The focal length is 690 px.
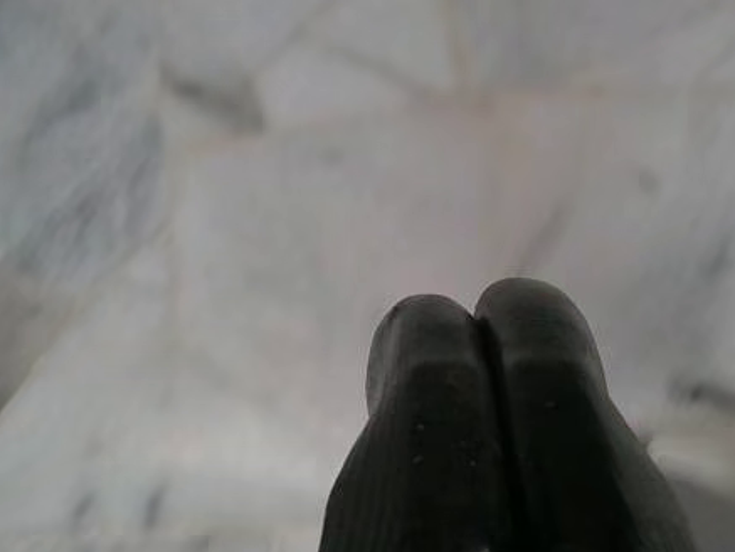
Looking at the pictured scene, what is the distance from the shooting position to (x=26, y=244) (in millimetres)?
708

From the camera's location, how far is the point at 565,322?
8.0 cm

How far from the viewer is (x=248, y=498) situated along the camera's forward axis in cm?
66.8

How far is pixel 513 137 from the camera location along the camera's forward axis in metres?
0.634

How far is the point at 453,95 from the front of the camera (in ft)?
2.111

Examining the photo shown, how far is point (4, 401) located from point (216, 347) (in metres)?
0.224

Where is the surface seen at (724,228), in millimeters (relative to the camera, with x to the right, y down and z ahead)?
(332, -45, 607)

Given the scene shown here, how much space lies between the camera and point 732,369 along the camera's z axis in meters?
0.604

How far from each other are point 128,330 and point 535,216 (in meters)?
0.410

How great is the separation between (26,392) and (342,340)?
12.72 inches

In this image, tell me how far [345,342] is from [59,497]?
12.85 inches

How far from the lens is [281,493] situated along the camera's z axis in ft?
2.176

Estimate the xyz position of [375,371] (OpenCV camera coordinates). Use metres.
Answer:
(0.001, 0.012, 0.088)

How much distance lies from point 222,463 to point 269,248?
8.43 inches

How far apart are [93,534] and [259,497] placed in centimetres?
17.3

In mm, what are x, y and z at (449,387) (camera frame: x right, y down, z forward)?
(8, 11, 67)

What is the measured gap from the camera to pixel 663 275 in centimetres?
61.3

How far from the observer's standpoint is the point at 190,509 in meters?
0.677
